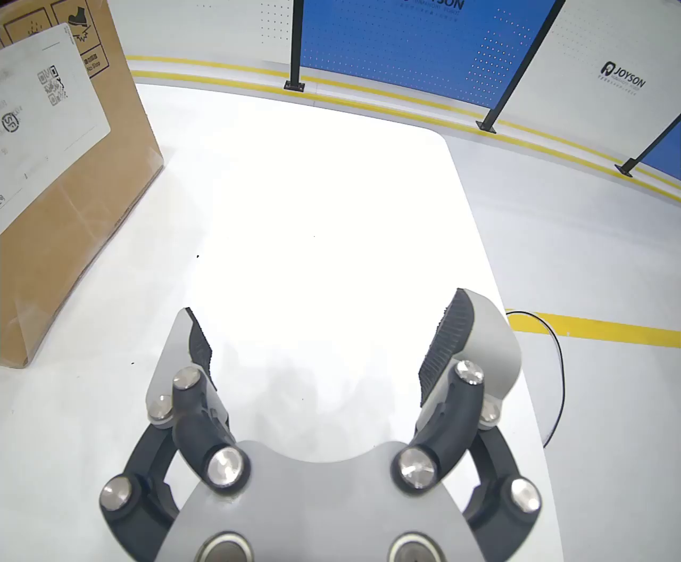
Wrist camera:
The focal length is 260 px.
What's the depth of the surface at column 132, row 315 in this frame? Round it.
19 centimeters

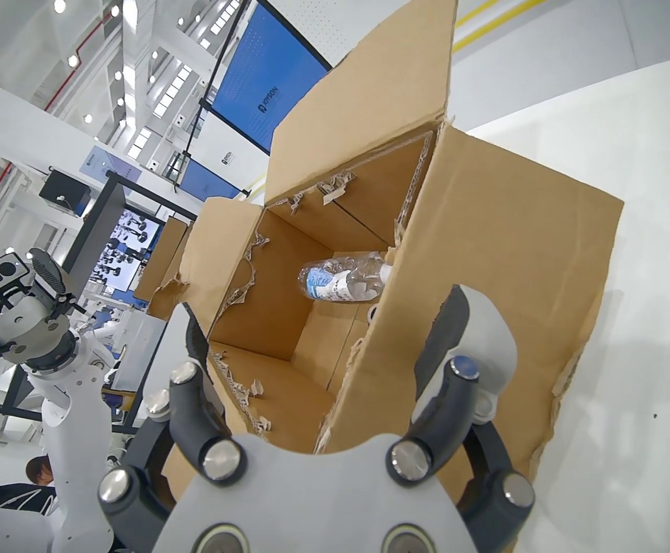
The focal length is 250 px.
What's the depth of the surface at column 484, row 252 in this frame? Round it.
16 centimeters

